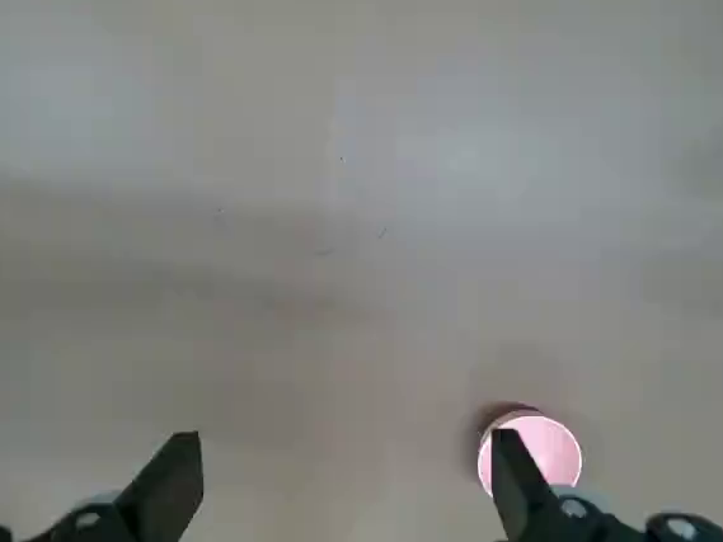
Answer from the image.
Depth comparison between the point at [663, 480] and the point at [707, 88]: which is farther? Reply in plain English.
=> The point at [663, 480], I'd say.
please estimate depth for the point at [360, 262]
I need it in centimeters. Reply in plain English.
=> Estimated at 58.4 cm.
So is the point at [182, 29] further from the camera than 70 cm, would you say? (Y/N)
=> N
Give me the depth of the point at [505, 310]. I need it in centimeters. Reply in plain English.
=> The depth is 58.6 cm.
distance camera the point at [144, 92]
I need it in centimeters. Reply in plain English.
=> It's roughly 56.3 cm from the lens.
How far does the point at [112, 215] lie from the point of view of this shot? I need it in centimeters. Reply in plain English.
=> Depth: 58.9 cm.
